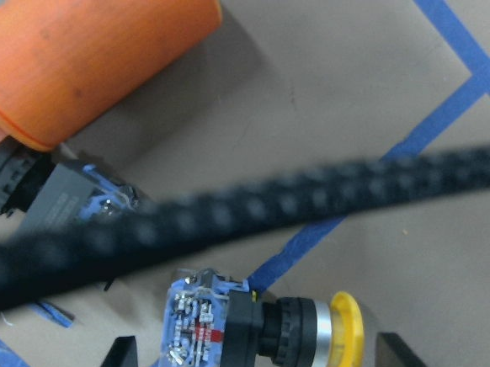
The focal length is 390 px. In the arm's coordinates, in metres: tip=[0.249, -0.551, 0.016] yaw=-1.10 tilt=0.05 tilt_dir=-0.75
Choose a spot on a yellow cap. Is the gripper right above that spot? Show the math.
Yellow cap: pixel (348, 330)
Going straight down, the gripper lands at: (253, 343)
Error right in the picture: about 0.035 m
Error up in the picture: about 0.009 m
Picture right, in the arm's axes = (cos(yaw), sin(yaw)) = (cos(-1.10), sin(-1.10)) = (0.454, -0.891)
Picture up, in the arm's axes = (-sin(yaw), cos(yaw)) = (0.891, 0.454)
Move = error right * picture right + error up * picture up = 0.035 * (0.454, -0.891) + 0.009 * (0.891, 0.454) = (0.024, -0.027) m
Goal = tip + move = (0.249, -0.551) + (0.024, -0.027) = (0.273, -0.578) m
Length of the move = sqrt(0.024^2 + (-0.027)^2) = 0.036 m
Lined up (within 0.02 m)? 0.036 >= 0.02, so no
